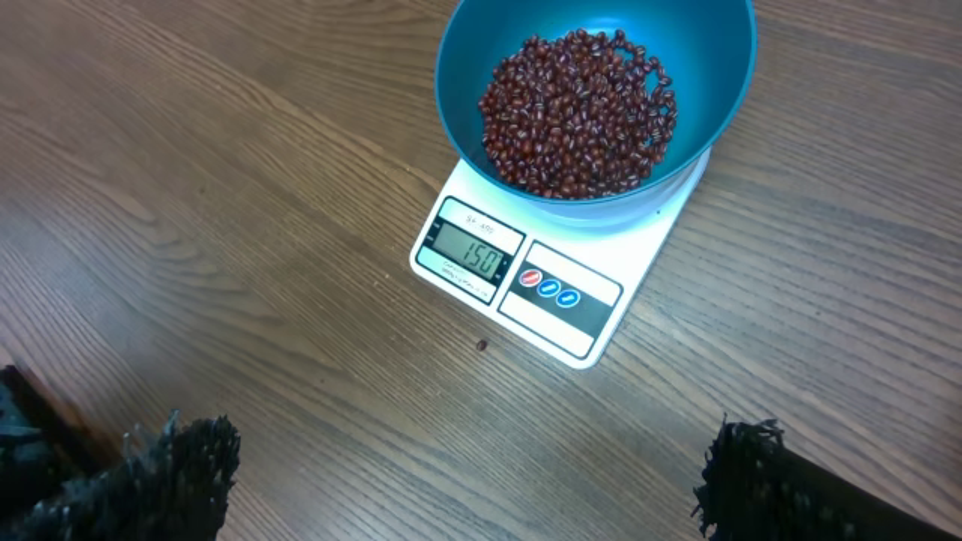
<question>How far left/right must the TCP travel to sit in line with the blue bowl seen at (696, 32)?</question>
<answer>Right 127 mm.</answer>
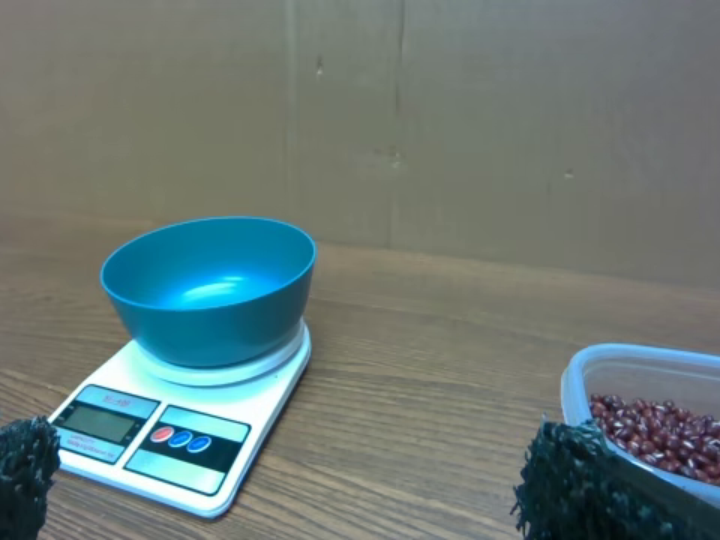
<question>How far left/right must the TCP travel to sit in line with the white scale seen at (165, 425)?</question>
<answer>Left 91 mm.</answer>
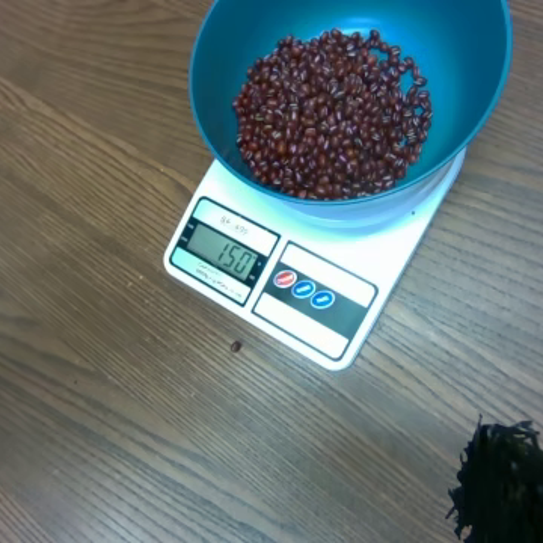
<question>How far left/right must the TCP travel to sit in line with the white scale seen at (297, 264)?</question>
<answer>Right 43 mm.</answer>
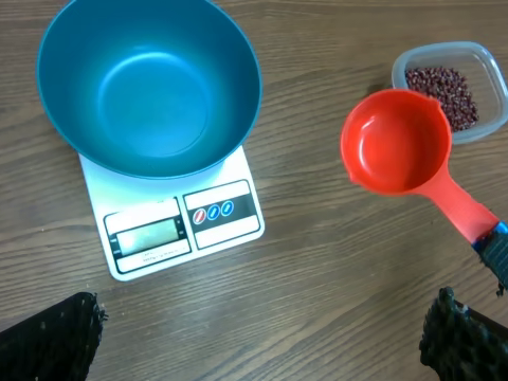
<question>How far left/right must the TCP travel to sit in line with the red scoop seen at (396, 137)?</question>
<answer>Right 84 mm.</answer>
